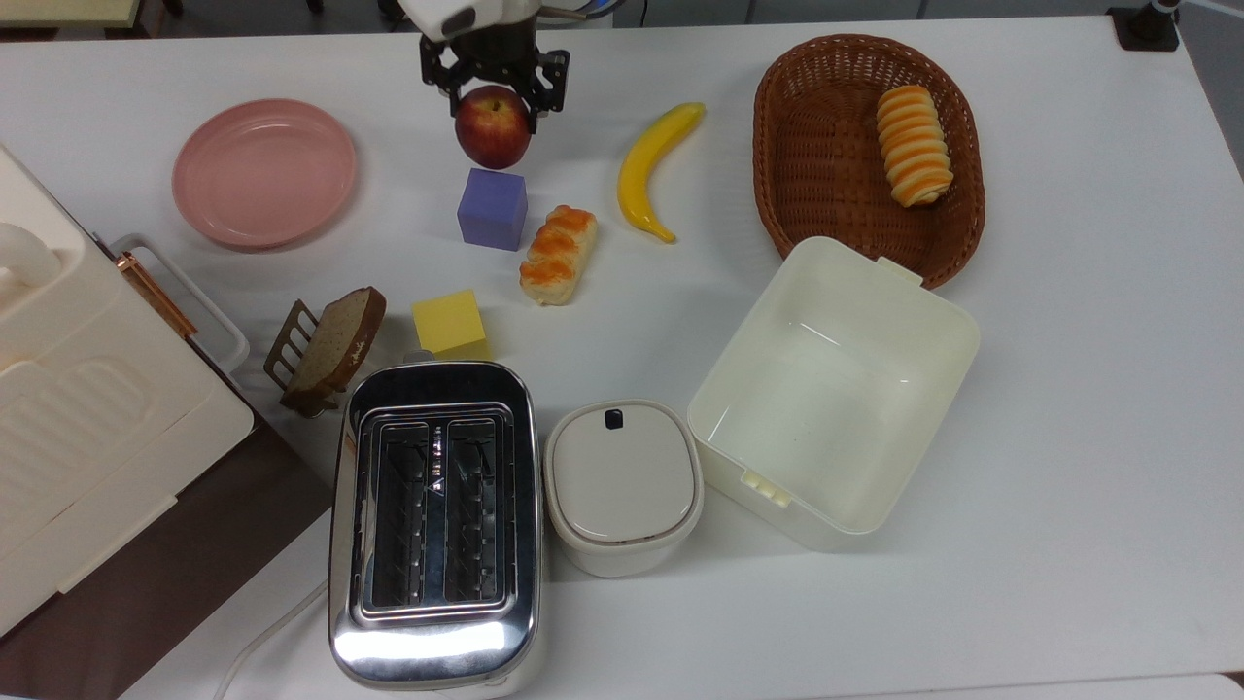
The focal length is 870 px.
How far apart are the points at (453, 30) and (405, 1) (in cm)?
4.4
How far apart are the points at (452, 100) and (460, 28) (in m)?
0.167
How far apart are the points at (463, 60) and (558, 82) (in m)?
0.094
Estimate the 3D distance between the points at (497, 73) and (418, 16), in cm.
14.0
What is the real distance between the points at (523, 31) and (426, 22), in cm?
10.2
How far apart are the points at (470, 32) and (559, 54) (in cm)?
9.8
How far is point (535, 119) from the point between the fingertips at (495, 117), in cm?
4.9
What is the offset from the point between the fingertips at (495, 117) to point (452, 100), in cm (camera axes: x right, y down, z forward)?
-4.0, -0.9, -3.0
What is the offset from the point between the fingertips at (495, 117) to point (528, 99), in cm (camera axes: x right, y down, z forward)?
4.1, -0.5, -4.9
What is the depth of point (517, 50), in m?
0.797
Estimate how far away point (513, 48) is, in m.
0.792
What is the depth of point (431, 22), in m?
0.713
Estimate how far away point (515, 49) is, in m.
0.795
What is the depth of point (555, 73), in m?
0.836
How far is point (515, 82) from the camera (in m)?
0.849
